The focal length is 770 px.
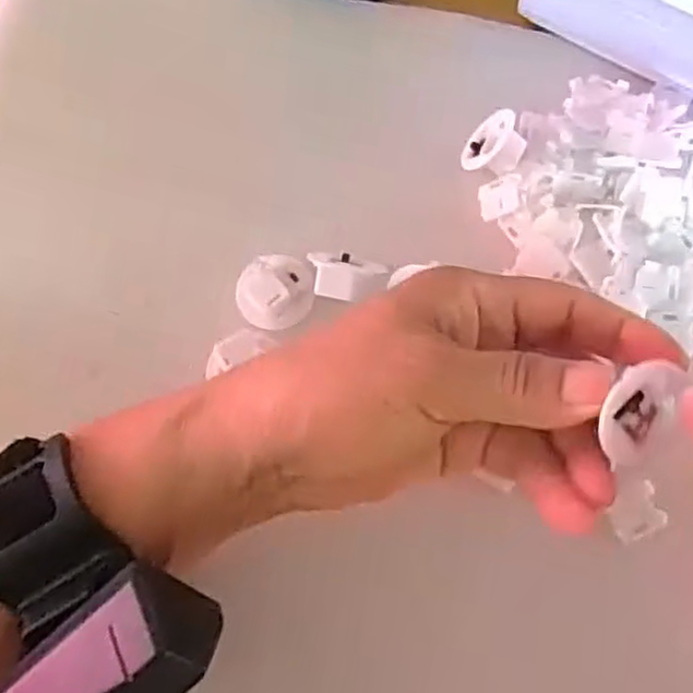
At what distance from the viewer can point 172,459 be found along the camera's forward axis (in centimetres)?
23.7

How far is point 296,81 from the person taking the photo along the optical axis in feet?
1.229

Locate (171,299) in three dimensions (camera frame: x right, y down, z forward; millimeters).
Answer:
(-73, -20, 333)

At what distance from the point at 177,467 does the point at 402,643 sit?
13.2 cm

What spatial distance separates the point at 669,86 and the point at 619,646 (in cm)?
25.7

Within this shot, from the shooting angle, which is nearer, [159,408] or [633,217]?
[159,408]

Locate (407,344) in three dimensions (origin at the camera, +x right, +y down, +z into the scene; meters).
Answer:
(0.019, -0.001, 0.230)

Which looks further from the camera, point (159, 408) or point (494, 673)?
point (494, 673)

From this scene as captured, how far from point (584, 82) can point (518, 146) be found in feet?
0.215

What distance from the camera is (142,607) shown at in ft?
0.695

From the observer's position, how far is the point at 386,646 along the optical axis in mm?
311

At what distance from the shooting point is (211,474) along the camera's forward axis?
238mm

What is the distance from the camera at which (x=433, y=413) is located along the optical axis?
8.76 inches

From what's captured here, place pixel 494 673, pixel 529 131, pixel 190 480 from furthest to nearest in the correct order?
pixel 529 131 > pixel 494 673 > pixel 190 480

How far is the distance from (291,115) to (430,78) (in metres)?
0.073

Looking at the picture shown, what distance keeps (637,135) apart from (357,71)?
0.463 feet

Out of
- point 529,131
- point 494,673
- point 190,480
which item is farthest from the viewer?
point 529,131

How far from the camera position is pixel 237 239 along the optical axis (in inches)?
13.83

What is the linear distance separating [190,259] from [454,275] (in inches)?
5.62

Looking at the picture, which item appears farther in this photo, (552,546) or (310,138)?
(310,138)

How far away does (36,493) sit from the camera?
23.5 centimetres

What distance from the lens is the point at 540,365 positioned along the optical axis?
0.741 feet

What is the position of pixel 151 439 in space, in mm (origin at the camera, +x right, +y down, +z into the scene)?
(-58, 27, 240)
